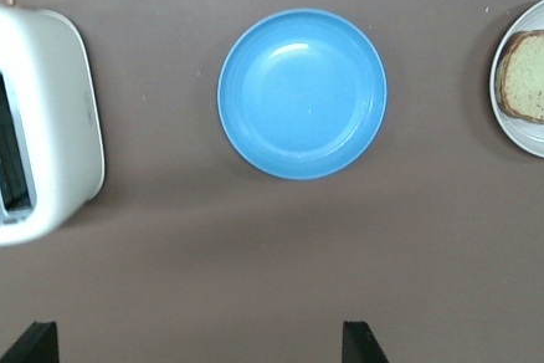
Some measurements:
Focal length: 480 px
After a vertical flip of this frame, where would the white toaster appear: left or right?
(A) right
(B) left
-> B
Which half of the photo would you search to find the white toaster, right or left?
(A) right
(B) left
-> B
